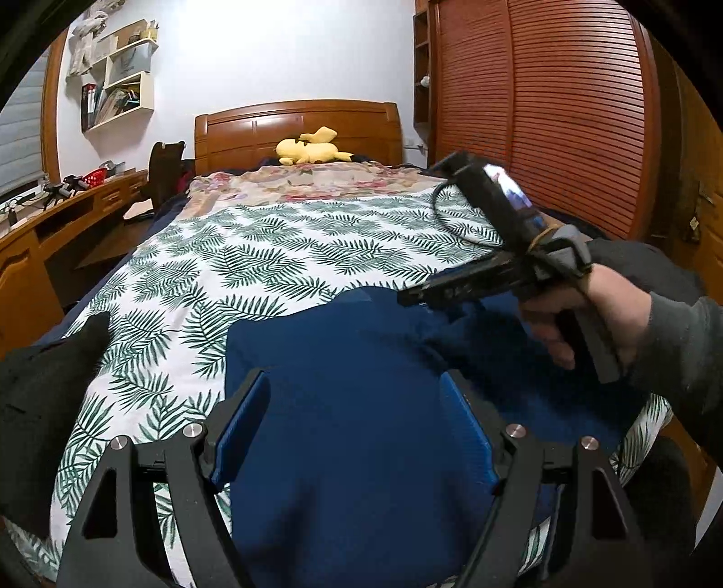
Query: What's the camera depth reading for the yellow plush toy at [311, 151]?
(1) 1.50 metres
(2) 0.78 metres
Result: (1)
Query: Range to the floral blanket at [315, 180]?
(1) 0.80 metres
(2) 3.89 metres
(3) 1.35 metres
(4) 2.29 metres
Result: (3)
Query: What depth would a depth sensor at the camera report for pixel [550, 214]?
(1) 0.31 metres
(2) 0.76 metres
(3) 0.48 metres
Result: (2)
